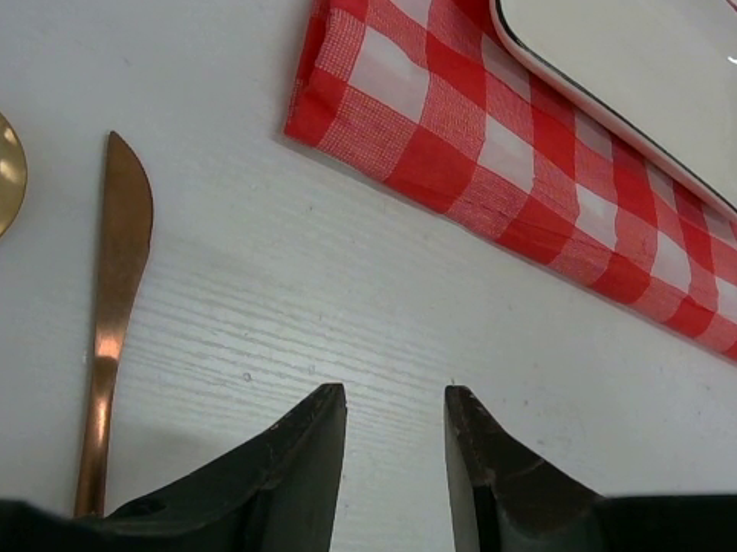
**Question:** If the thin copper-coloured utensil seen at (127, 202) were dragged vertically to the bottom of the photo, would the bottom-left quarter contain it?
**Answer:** Yes.

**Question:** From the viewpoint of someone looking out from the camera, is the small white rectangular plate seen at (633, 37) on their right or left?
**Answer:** Right.

